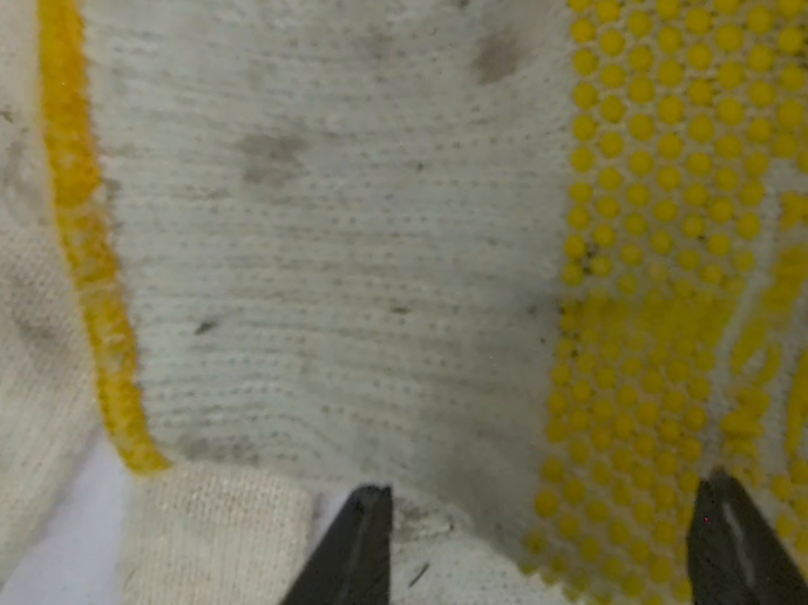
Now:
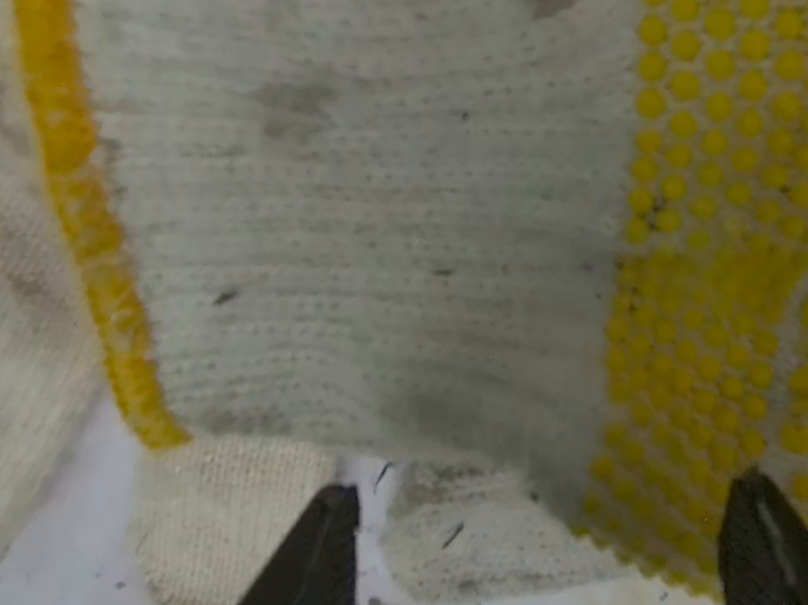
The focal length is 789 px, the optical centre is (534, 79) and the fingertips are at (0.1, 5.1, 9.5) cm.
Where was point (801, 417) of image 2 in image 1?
[733, 458]
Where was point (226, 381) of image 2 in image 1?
[203, 409]
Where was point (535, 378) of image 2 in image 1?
[481, 415]
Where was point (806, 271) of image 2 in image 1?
[731, 318]
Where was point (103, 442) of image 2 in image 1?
[96, 483]
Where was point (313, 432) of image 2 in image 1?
[282, 465]
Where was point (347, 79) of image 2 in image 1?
[317, 132]
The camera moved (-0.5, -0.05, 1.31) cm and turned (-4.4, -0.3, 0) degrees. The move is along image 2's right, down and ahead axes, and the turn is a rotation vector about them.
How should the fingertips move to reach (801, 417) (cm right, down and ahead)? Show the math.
Match in image 1: (733, 458)
Lens distortion: small
Corrected for the turn = (733, 458) rotated by (4.4, 0.3, 0) degrees = (731, 386)
Shift in x = 731 - 801 = -70 px
Pixels from centre = 731 - 534 = 197 px
Depth = (focal length * move right - pixels from centre * move ahead) / shift = (789 * (-0.5) - 197 * 1.31) / (-70) = (-394.5 - 258.07) / (-70) = -652.57 / (-70) = 9.3 cm
Right of the camera: about 3.2 cm
Down from the camera: about 3.7 cm
From the fingertips = (right, down, depth) - fingertips = (3.2, 3.7, 9.3) - (0.1, 5.1, 9.5) = (3.1, -1.4, -0.2) cm
Is that point where the fingertips would close? maybe
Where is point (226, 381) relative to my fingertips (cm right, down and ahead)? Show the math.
Match in image 1: (203, 409)
Lens distortion: small
Corrected for the turn = (203, 409) rotated by (4.4, 0.3, 0) degrees = (217, 339)
Shift in y = 339 - 381 = -42 px
Pixels from centre = 339 - 79 = 260 px
Depth = (focal length * move down - pixels from centre * move ahead) / shift = (789 * (-0.05) - 260 * 1.31) / (-42) = (-39.45 - 340.6) / (-42) = -380.05 / (-42) = 9.0 cm
Right of the camera: about -3.5 cm
Down from the camera: about 3.2 cm
From the fingertips = (right, down, depth) - fingertips = (-3.5, 3.2, 9.0) - (0.1, 5.1, 9.5) = (-3.6, -1.9, -0.5) cm
Is that point where the fingertips would close? no
